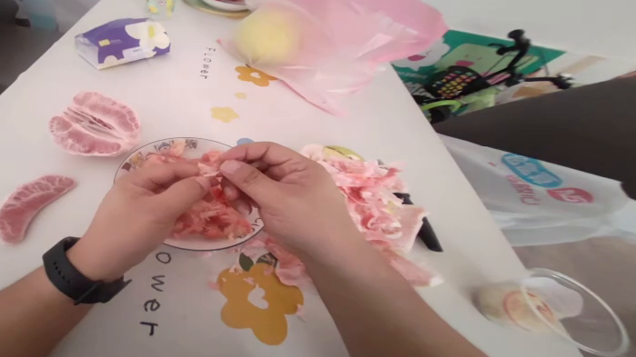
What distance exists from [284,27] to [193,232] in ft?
1.586

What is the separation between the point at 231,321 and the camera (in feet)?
1.004

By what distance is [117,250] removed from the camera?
172 mm

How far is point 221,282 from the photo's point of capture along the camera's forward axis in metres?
0.320

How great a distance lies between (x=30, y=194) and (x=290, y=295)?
0.332 meters

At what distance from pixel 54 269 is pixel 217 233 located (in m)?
0.181

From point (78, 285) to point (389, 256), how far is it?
1.180 ft

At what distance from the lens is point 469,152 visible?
3.109 ft

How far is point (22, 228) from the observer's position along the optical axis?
0.216 metres

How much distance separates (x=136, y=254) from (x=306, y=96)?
511 millimetres

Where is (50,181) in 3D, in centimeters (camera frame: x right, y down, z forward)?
(-29.6, 1.2, 24.6)

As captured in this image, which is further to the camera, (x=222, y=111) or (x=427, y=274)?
(x=222, y=111)

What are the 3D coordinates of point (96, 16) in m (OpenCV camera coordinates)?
(-0.487, -0.528, 0.496)

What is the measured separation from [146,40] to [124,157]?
35.5cm

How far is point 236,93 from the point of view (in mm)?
536

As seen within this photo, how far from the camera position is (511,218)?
0.826m

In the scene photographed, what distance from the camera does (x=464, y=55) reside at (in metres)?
1.644

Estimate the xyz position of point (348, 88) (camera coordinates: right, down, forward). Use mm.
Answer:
(53, -215, 575)

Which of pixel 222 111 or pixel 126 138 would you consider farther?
pixel 222 111

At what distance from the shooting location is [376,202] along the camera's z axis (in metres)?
0.419
